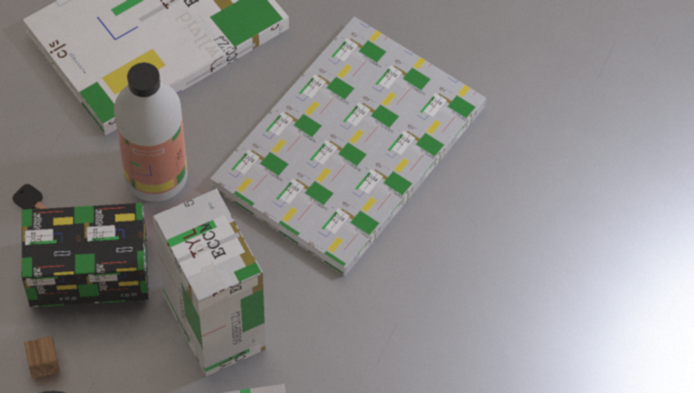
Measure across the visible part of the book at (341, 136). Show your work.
Real span ≈ 16.9 cm
Edge pixels: (287, 91), (411, 194)
Span in pixels = √((411 - 287)² + (194 - 91)²) = 161 px
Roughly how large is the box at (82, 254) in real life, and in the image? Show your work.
Real span ≈ 11.7 cm
Edge pixels: (21, 258), (147, 251)
Span in pixels = √((147 - 21)² + (258 - 251)²) = 126 px
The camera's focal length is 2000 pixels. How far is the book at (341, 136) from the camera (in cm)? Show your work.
Depth = focal length × real span / span in pixels = 2000 × 16.9 / 161 = 209.9 cm
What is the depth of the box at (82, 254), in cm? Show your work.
Depth = focal length × real span / span in pixels = 2000 × 11.7 / 126 = 185.7 cm
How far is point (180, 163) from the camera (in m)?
1.943
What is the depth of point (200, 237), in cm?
177.4
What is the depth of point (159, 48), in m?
2.038
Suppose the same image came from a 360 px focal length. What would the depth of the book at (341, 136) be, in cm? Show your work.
Depth = focal length × real span / span in pixels = 360 × 16.9 / 161 = 37.8 cm
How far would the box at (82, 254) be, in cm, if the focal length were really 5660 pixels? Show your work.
Depth = focal length × real span / span in pixels = 5660 × 11.7 / 126 = 525.6 cm
